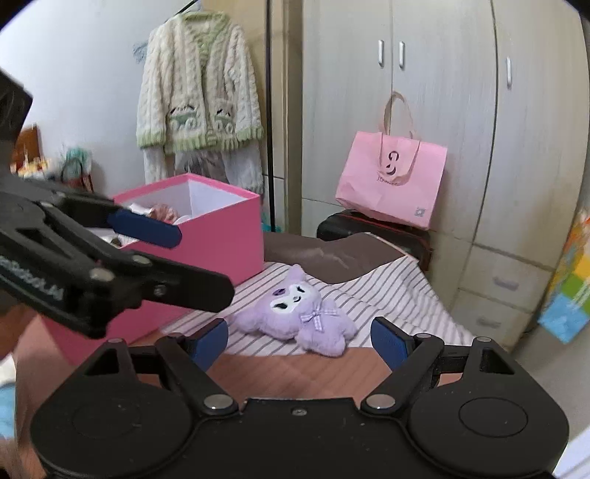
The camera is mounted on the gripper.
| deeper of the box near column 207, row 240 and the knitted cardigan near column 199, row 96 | the knitted cardigan |
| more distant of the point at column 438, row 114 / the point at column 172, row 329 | the point at column 438, row 114 |
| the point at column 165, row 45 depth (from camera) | 0.715 meters |
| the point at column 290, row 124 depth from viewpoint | 1.138 meters |
